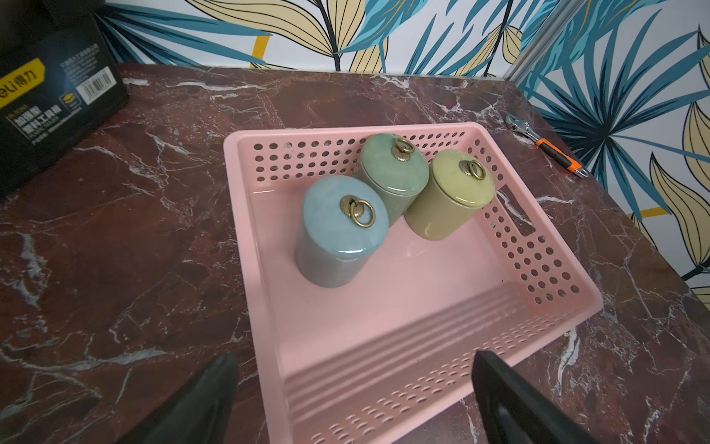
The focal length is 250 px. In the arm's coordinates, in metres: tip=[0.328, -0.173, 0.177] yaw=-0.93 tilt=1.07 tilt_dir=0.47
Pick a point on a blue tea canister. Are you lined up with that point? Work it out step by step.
Blue tea canister: at (344, 215)
Going straight down, the gripper lands at: (301, 379)
Error right in the picture ≈ 0.012 m
Error up in the picture ≈ 0.107 m
Picture right, in the arm's axes = (cos(yaw), sin(yaw)) = (cos(-0.93), sin(-0.93)) = (0.598, -0.802)
Picture up, in the arm's axes = (-sin(yaw), cos(yaw)) = (0.802, 0.598)
Move = error right * picture right + error up * picture up = 0.012 * (0.598, -0.802) + 0.107 * (0.802, 0.598) = (0.093, 0.054) m
Target = tip + move = (0.328, -0.173) + (0.093, 0.054) = (0.421, -0.119) m
Distance to move = sqrt(0.093^2 + 0.054^2) = 0.108 m
Lined up (within 0.02 m)? 0.108 >= 0.02, so no
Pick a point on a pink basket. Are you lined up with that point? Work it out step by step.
Pink basket: at (366, 350)
Going straight down, the gripper lands at: (301, 379)
Error right in the picture ≈ 0.062 m
Error up in the picture ≈ 0.025 m
Picture right, in the arm's axes = (cos(yaw), sin(yaw)) = (cos(-0.93), sin(-0.93)) = (0.598, -0.802)
Picture up, in the arm's axes = (-sin(yaw), cos(yaw)) = (0.802, 0.598)
Move = error right * picture right + error up * picture up = 0.062 * (0.598, -0.802) + 0.025 * (0.802, 0.598) = (0.057, -0.035) m
Target = tip + move = (0.328, -0.173) + (0.057, -0.035) = (0.385, -0.208) m
Distance to move = sqrt(0.057^2 + (-0.035)^2) = 0.067 m
Lined up (within 0.02 m)? 0.067 >= 0.02, so no
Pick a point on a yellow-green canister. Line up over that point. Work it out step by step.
Yellow-green canister: at (459, 190)
Going straight down, the gripper lands at: (301, 379)
Error right in the picture ≈ 0.139 m
Error up in the picture ≈ 0.163 m
Picture right, in the arm's axes = (cos(yaw), sin(yaw)) = (cos(-0.93), sin(-0.93)) = (0.598, -0.802)
Picture up, in the arm's axes = (-sin(yaw), cos(yaw)) = (0.802, 0.598)
Move = error right * picture right + error up * picture up = 0.139 * (0.598, -0.802) + 0.163 * (0.802, 0.598) = (0.214, -0.014) m
Target = tip + move = (0.328, -0.173) + (0.214, -0.014) = (0.542, -0.187) m
Distance to move = sqrt(0.214^2 + (-0.014)^2) = 0.214 m
Lined up to begin with (within 0.02 m)? 0.214 >= 0.02, so no
